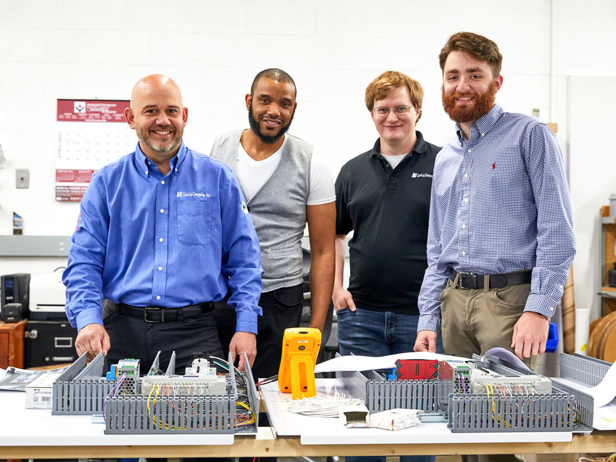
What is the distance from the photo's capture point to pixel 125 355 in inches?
70.3

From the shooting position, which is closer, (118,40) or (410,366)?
(410,366)

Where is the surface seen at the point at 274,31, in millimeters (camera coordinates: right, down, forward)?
(-236, -1391, 4183)

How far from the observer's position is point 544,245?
1.67 m

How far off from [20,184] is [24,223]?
0.86 feet

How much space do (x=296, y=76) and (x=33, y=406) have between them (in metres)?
3.25

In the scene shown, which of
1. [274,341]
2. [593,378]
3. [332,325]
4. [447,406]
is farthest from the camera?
[332,325]

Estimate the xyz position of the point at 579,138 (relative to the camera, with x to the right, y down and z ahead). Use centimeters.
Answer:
(197, -67, 433)

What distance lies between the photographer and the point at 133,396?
121cm

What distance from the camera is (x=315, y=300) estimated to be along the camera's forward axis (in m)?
2.34

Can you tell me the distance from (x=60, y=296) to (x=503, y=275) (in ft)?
8.73

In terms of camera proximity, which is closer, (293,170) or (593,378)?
(593,378)

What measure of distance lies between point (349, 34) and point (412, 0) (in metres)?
0.52

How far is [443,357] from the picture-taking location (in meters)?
1.54

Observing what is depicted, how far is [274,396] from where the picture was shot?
4.94 feet

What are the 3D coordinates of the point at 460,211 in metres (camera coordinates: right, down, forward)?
(0.47, -0.06, 1.86)

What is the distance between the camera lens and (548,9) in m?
4.34

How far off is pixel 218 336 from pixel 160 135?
2.17 feet

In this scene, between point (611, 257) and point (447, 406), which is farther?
point (611, 257)

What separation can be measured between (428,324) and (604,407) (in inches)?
24.2

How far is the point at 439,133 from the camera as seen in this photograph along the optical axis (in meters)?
4.30

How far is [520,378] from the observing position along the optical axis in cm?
130

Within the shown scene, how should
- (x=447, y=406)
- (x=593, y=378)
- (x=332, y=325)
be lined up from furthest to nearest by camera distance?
(x=332, y=325) → (x=593, y=378) → (x=447, y=406)
